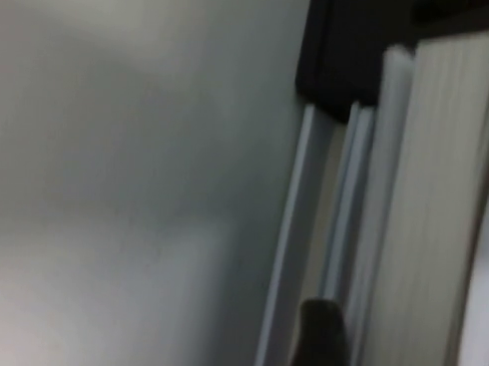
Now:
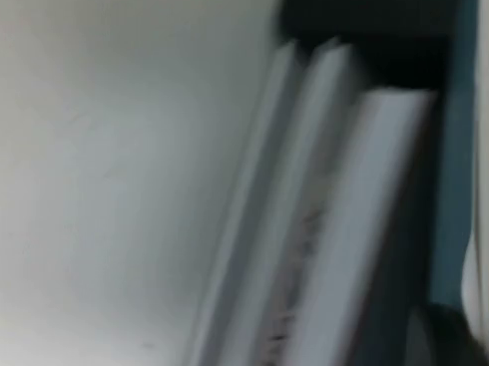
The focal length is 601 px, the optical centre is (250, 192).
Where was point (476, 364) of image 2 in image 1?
on the gripper
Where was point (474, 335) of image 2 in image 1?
on the gripper
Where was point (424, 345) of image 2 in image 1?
on the gripper
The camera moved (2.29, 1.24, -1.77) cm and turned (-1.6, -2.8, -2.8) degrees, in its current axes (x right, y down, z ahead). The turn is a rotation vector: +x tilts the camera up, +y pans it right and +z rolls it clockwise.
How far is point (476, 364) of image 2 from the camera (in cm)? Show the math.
Same point in image 1: it moves with the camera, so can't triangulate
Estimated depth ≈ 8.7 cm
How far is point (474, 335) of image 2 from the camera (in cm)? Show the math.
Same point in image 1: it moves with the camera, so can't triangulate
Estimated depth ≈ 10.6 cm
